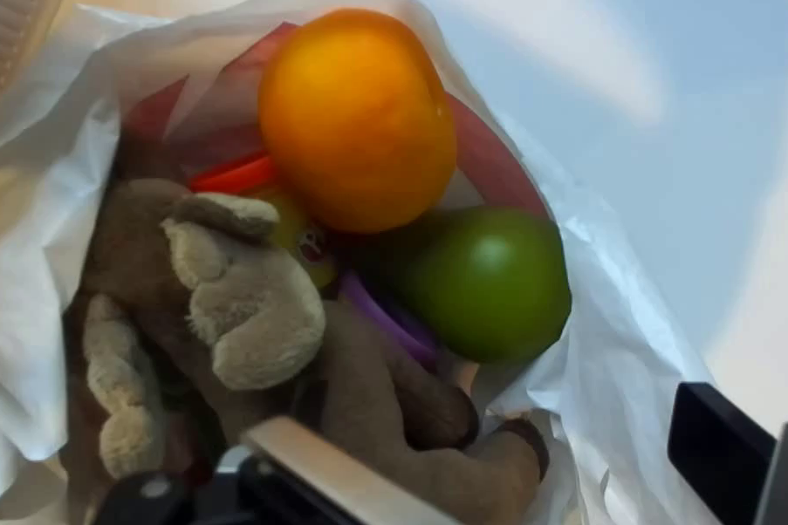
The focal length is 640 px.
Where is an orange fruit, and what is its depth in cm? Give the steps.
Location: (359, 118)
Edges: (272, 163), (441, 83)
Span in pixels = √((441 − 272)² + (163 − 83)²) = 187 px
True span ≈ 6.2 cm
Distance = focal length × true span ÷ span in pixels = 640 × 6.2 ÷ 187 = 21.2 cm
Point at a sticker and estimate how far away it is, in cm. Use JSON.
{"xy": [300, 237], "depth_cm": 24.0}
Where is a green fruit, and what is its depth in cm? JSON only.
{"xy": [493, 289], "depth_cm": 23.4}
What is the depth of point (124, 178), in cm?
21.2
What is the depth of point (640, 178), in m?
0.293
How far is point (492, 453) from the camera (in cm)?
23.7
